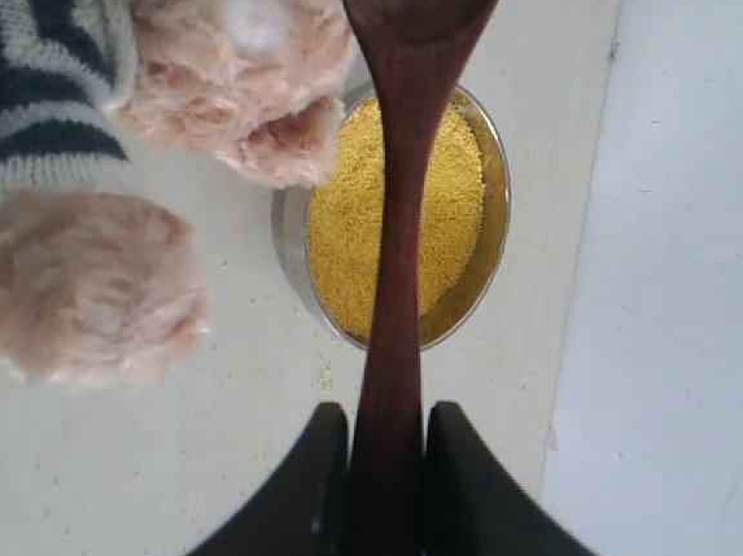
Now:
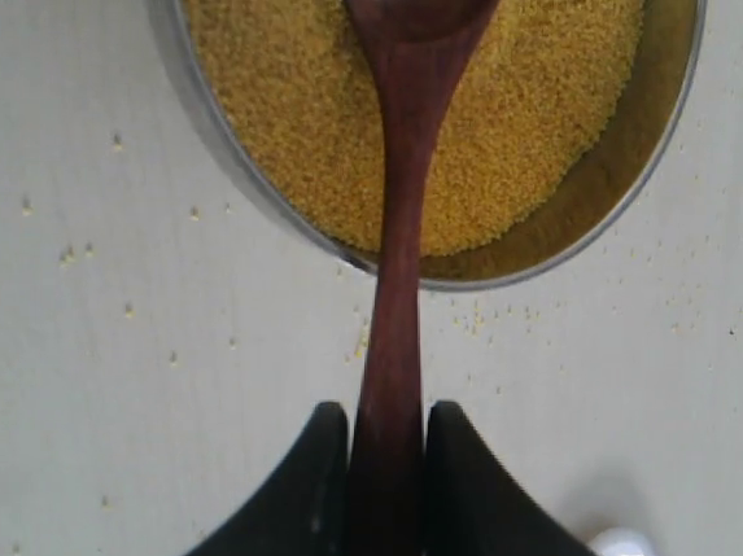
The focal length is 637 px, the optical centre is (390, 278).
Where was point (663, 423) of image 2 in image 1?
hidden
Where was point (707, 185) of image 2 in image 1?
[515, 298]
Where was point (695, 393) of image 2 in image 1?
[500, 422]
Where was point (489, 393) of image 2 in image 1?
hidden
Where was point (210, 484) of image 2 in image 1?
[234, 446]
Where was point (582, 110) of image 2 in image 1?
[449, 269]
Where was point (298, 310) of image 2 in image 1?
[292, 353]
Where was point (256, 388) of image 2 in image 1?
[265, 394]
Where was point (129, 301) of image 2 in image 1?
[215, 342]
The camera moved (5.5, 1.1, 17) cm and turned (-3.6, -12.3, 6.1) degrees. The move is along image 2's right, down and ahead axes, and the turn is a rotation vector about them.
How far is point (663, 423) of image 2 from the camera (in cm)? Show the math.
Same point in image 1: hidden, so can't triangulate
Depth by eye ≈ 30.8 cm
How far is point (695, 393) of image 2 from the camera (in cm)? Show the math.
Same point in image 1: (500, 422)
Lens distortion: small
With the camera's turn undone = (500, 422) rotated by (3.6, 12.3, -6.1) degrees = (660, 368)
Shift in x = 660 − 695 = -35 px
Pixels from centre = 660 − 390 = 270 px
Depth = (focal length × move right − pixels from centre × move ahead) / shift = (637 × 5.5 − 270 × 17) / (-35) = (3503.5 − 4590) / (-35) = -1086.5 / (-35) = 31.0 cm
